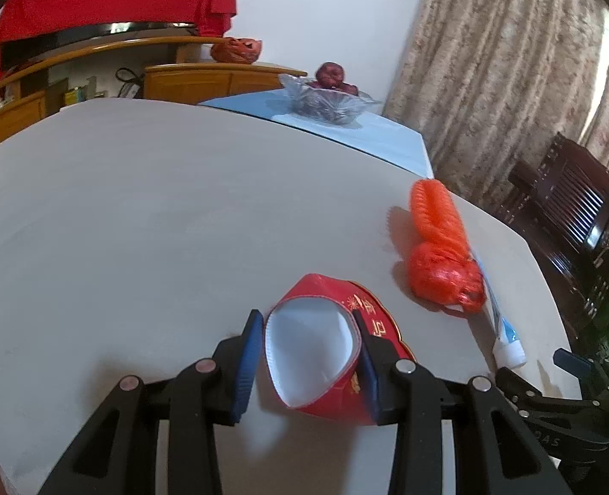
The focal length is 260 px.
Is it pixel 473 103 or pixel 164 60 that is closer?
pixel 164 60

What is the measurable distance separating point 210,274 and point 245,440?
0.379 feet

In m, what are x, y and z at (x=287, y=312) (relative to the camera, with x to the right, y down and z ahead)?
(-0.007, 0.028, 0.110)

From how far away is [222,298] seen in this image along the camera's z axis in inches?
6.62

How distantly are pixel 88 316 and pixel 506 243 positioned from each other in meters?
0.538

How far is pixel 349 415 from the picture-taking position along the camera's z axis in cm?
8.6

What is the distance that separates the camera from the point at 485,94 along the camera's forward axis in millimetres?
1391

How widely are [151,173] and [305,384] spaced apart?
29.0 cm

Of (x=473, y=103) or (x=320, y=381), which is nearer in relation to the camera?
(x=320, y=381)

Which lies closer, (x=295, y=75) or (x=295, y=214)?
(x=295, y=214)

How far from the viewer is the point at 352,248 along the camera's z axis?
24.0 centimetres

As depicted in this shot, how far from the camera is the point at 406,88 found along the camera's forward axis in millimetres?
1964

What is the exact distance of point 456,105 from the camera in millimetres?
1630

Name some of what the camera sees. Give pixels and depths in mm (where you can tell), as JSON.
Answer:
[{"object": "dark wooden chair", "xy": [573, 214]}, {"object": "blue tube", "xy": [502, 327], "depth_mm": 170}, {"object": "crumpled red plastic bag", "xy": [439, 275], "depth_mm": 189}, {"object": "red paper box", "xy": [378, 318], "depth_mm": 125}, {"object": "grey table", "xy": [132, 208], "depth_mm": 213}, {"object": "wooden sideboard", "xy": [175, 80], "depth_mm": 849}]

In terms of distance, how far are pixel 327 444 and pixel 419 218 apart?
0.696ft

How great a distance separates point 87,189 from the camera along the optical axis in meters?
0.218

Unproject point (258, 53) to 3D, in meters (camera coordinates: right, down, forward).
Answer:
(-0.229, -0.968, 1.038)

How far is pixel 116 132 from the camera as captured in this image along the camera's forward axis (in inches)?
13.68
